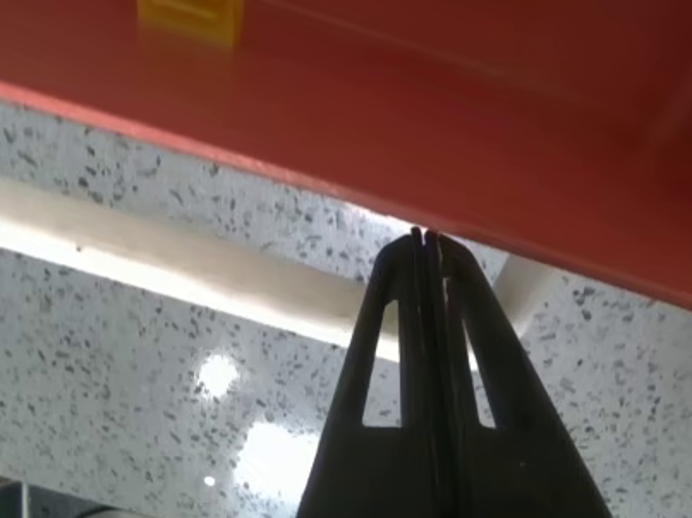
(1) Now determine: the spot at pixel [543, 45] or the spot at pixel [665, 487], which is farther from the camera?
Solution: spot at pixel [665, 487]
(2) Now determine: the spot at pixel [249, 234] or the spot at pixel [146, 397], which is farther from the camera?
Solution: spot at pixel [146, 397]
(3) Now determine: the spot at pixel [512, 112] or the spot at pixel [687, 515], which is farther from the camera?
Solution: spot at pixel [687, 515]
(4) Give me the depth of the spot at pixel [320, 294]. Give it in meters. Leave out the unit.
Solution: 0.130
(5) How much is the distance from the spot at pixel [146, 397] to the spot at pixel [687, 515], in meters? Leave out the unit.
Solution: 0.210
